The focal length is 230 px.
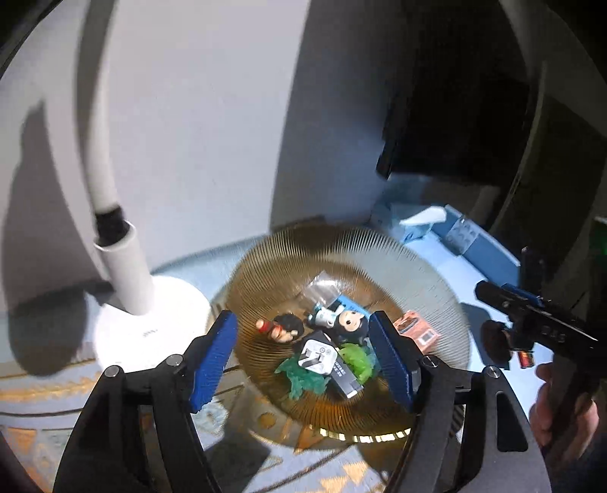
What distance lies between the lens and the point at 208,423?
6.45 inches

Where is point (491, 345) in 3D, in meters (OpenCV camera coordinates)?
(0.319, 0.155, 0.270)

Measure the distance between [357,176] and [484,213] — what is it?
4.600 feet

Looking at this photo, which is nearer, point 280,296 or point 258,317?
point 258,317

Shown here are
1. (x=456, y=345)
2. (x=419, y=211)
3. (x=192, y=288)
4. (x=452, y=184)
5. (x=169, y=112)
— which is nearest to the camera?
(x=169, y=112)

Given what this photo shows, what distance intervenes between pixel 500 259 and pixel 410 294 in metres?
0.300

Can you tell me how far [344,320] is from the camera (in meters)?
0.245

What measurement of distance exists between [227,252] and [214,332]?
0.250 m

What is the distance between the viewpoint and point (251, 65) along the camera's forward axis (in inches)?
7.39

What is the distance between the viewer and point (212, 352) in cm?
8.2

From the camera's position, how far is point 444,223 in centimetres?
49.1

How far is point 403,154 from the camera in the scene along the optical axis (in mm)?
247

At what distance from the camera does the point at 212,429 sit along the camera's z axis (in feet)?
0.525

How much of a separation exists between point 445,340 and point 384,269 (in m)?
0.141

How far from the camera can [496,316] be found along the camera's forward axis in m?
0.323

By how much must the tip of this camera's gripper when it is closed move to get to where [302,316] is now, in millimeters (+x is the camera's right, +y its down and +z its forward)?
(2, 42, 147)

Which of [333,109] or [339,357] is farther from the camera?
[333,109]

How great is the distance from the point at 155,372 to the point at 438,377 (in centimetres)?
10.0

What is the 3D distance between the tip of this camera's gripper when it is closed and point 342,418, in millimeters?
124

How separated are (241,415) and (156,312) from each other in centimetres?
14.8

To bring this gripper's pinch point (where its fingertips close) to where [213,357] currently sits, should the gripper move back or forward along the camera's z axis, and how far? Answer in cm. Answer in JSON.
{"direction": "back", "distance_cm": 4.9}

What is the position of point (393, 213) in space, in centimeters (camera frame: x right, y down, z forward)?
(18.4, -7.9, 43.1)

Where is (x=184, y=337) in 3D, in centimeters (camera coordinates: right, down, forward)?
(-12.2, 8.8, 21.2)

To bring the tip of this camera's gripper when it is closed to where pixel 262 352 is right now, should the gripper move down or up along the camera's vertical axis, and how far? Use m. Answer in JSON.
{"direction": "down", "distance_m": 0.061}

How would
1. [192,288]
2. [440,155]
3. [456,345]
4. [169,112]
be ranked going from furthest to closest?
[440,155] > [192,288] > [456,345] > [169,112]

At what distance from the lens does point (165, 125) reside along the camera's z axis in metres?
0.184

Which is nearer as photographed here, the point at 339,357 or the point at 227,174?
the point at 339,357
